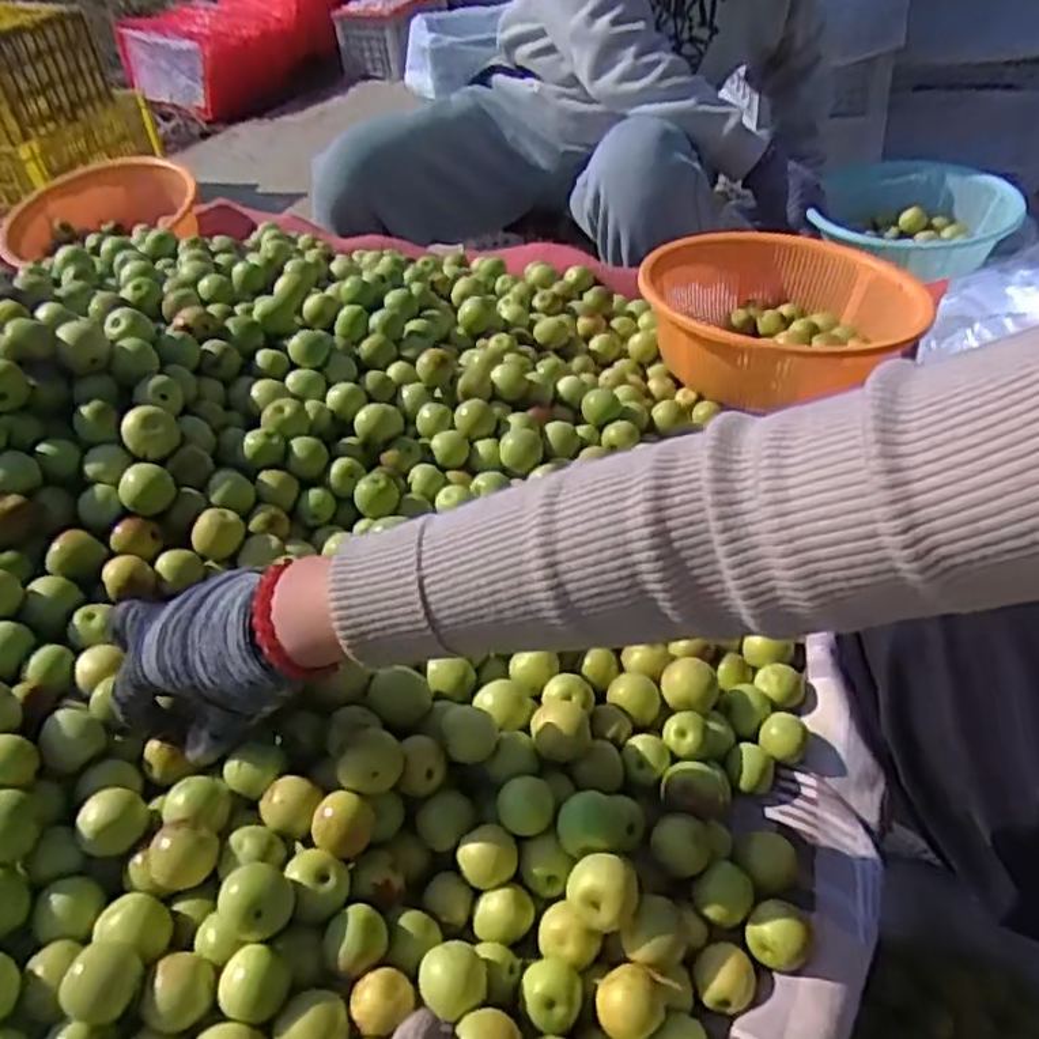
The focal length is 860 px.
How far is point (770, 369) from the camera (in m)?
0.78
